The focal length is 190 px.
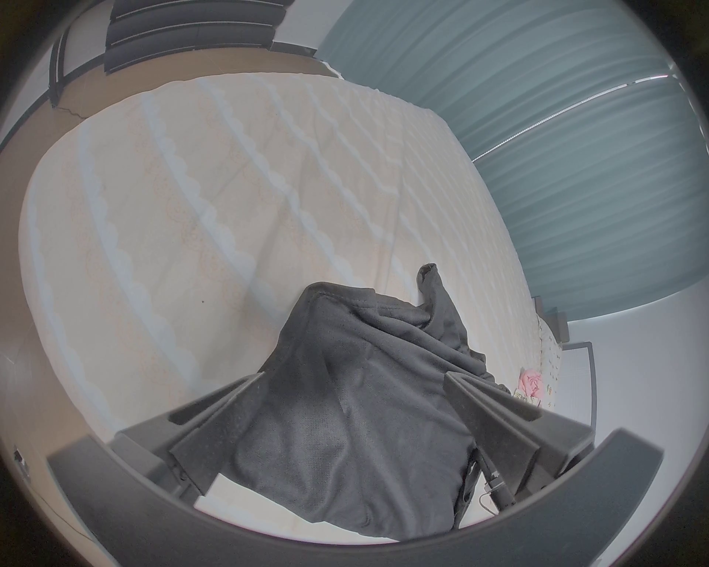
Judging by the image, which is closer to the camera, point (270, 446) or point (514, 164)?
point (270, 446)

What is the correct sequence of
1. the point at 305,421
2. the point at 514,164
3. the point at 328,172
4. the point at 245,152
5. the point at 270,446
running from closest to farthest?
1. the point at 270,446
2. the point at 305,421
3. the point at 245,152
4. the point at 328,172
5. the point at 514,164

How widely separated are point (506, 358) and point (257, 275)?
654mm

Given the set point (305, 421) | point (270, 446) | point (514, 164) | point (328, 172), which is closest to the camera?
point (270, 446)

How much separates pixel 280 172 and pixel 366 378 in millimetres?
220

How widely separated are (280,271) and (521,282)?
1.23 metres

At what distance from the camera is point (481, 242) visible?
0.49 metres

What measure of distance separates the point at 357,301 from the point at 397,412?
132 mm

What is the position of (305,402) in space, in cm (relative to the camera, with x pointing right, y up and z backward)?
(-3.7, -9.5, -13.4)

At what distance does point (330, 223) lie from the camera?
0.19 meters

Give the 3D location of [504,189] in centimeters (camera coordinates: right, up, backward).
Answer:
(108.4, 66.9, -106.8)

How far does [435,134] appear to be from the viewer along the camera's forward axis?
1.888 ft

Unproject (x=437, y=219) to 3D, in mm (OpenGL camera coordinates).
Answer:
(163, 124, -342)

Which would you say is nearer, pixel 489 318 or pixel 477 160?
pixel 489 318

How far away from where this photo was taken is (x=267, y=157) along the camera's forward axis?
0.550ft

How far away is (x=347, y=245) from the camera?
20.0cm

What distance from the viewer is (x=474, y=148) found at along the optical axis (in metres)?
1.02

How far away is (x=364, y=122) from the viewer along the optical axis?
28.9 cm

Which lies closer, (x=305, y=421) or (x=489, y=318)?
(x=305, y=421)

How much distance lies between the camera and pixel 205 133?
0.418 ft

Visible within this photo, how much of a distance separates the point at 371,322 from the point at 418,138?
52.9 cm

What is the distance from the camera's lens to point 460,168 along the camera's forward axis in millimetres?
615

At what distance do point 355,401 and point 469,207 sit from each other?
61.1 cm
